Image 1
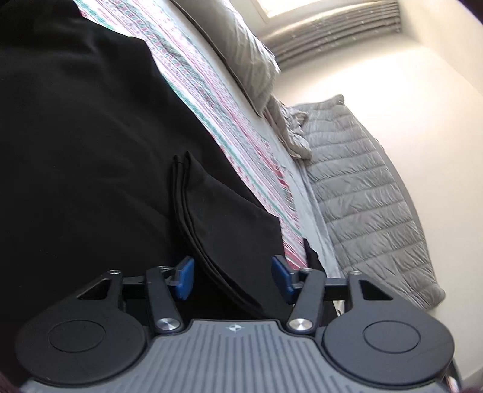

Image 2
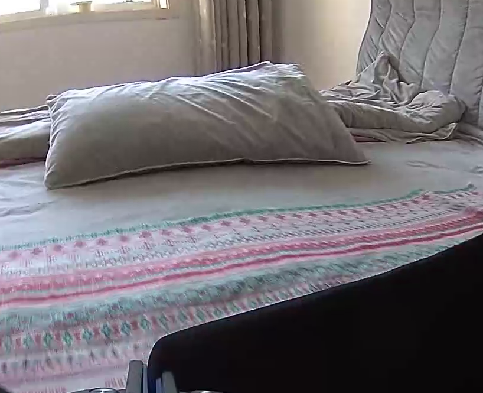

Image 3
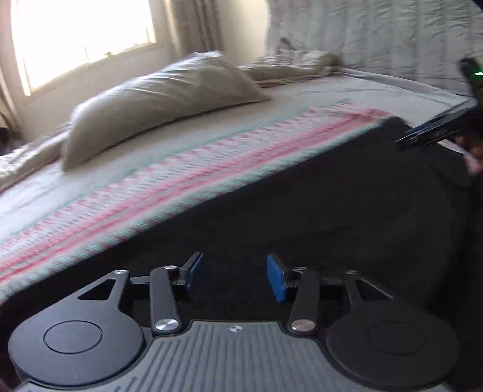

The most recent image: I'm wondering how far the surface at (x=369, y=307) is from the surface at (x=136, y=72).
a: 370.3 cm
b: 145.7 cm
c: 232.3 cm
c

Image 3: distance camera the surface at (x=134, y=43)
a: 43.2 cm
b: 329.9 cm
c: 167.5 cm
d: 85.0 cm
c

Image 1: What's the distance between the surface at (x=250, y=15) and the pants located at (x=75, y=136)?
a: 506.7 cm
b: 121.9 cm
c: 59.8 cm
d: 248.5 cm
d

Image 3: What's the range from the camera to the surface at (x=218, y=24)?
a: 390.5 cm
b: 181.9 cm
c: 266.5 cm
b

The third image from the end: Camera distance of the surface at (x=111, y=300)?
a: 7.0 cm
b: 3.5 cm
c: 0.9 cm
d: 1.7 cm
a

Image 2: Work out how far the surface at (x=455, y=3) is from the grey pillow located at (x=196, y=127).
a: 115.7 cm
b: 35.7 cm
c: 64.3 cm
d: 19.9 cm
a

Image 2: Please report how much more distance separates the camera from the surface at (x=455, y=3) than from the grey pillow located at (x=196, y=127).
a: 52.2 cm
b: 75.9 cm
a

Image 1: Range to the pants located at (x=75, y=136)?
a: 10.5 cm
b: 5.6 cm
a

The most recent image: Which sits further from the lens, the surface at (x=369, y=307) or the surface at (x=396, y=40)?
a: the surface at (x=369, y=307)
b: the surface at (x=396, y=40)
b

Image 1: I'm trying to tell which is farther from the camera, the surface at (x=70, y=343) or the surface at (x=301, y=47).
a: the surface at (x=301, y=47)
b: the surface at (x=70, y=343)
a

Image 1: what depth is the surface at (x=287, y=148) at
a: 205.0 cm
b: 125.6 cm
b

